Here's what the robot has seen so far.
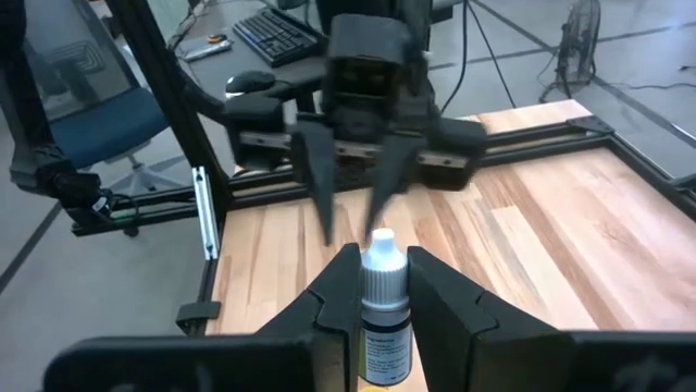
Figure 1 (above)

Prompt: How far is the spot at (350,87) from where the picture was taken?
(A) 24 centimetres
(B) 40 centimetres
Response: (A) 24 centimetres

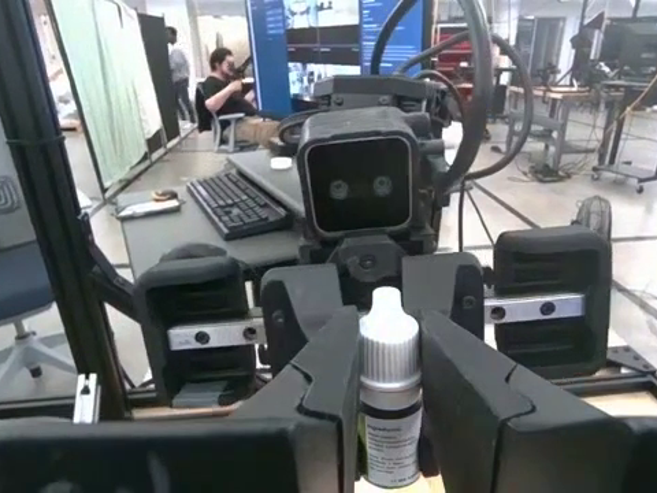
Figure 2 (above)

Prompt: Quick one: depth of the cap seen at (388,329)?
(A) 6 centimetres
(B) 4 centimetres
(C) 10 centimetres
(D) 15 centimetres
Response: (C) 10 centimetres

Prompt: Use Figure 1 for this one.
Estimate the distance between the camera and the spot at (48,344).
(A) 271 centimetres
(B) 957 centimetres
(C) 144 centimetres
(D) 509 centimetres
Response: (C) 144 centimetres

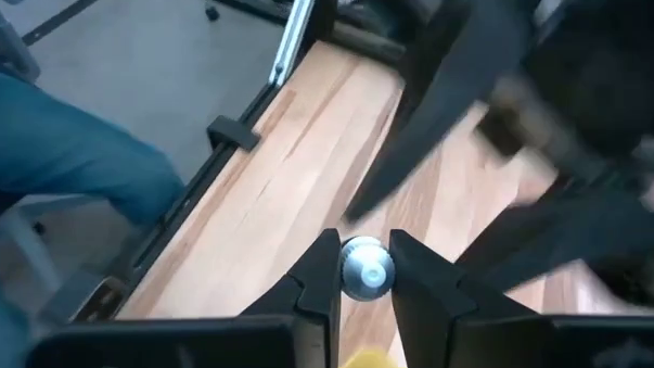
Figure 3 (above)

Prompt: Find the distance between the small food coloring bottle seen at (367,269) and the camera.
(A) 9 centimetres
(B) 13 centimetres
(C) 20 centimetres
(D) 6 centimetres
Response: (A) 9 centimetres

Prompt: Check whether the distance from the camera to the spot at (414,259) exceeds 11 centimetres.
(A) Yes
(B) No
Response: (B) No

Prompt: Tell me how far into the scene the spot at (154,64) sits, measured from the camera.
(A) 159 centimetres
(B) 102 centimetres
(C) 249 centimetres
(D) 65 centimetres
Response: (A) 159 centimetres

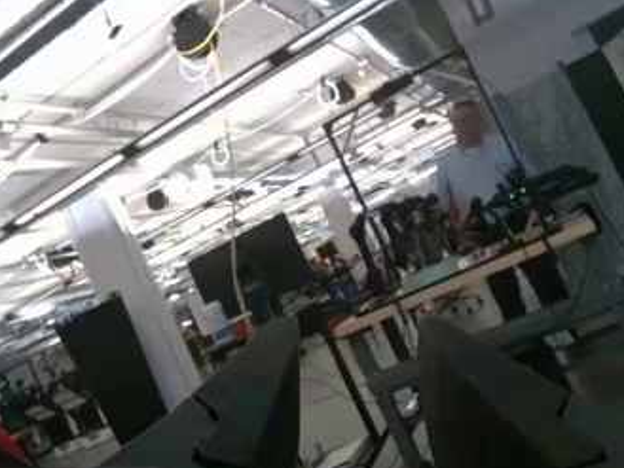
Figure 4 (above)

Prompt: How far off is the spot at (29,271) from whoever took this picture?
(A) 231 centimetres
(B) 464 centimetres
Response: (B) 464 centimetres

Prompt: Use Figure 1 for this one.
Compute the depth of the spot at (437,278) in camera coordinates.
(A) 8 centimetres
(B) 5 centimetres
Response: (A) 8 centimetres

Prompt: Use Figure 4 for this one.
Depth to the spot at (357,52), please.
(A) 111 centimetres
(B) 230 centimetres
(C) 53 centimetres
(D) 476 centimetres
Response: (D) 476 centimetres

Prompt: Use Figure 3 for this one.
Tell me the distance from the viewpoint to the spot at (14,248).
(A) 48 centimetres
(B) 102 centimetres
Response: (B) 102 centimetres

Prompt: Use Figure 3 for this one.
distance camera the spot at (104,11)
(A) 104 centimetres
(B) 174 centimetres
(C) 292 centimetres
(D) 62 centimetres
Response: (B) 174 centimetres

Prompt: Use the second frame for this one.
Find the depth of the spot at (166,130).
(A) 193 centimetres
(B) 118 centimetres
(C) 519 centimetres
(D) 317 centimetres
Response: (C) 519 centimetres

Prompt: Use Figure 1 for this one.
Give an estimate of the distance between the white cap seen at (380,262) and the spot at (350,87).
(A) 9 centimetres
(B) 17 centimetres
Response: (B) 17 centimetres

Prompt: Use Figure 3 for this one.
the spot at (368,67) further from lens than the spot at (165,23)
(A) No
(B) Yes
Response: (A) No

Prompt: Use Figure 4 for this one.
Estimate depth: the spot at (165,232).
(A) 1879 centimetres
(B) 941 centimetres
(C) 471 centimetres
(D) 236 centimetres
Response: (C) 471 centimetres

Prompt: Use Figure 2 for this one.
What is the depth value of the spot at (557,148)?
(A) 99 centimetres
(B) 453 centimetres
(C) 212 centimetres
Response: (B) 453 centimetres

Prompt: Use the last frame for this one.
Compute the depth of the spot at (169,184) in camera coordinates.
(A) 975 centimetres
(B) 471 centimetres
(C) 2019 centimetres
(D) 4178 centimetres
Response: (B) 471 centimetres

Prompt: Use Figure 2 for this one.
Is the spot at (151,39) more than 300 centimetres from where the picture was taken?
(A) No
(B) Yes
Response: (B) Yes

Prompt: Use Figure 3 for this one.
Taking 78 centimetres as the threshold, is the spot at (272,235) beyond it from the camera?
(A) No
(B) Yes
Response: (A) No

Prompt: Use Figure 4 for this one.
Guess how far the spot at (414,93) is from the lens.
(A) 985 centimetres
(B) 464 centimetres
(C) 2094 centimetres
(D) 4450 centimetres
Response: (B) 464 centimetres

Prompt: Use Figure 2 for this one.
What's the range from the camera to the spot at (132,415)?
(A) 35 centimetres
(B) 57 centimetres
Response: (B) 57 centimetres

